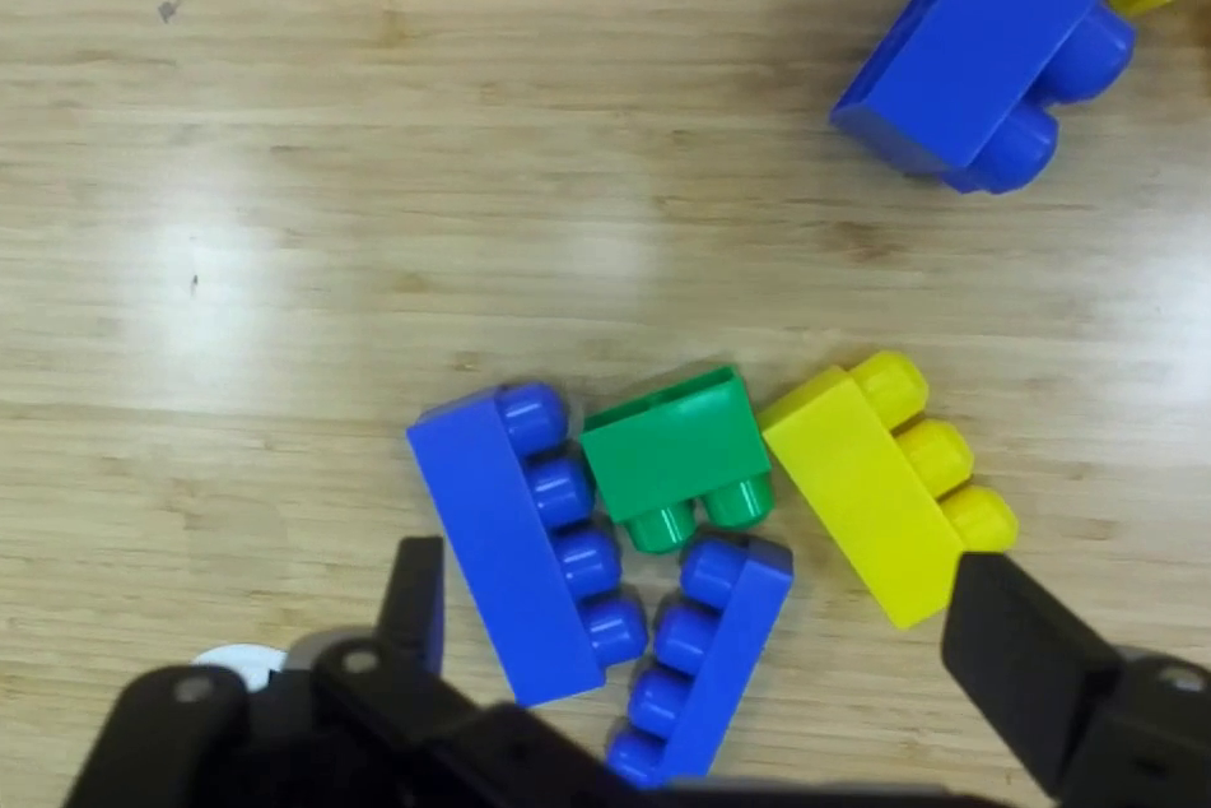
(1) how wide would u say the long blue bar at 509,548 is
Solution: Roughly 5.6 centimeters
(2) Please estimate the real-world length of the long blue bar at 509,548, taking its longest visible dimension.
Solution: Roughly 12.4 centimeters
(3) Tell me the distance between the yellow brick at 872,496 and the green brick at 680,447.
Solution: Roughly 7.2 centimeters
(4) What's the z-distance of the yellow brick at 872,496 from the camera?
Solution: Roughly 34.0 centimeters
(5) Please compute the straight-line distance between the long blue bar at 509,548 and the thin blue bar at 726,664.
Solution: Roughly 9.5 centimeters
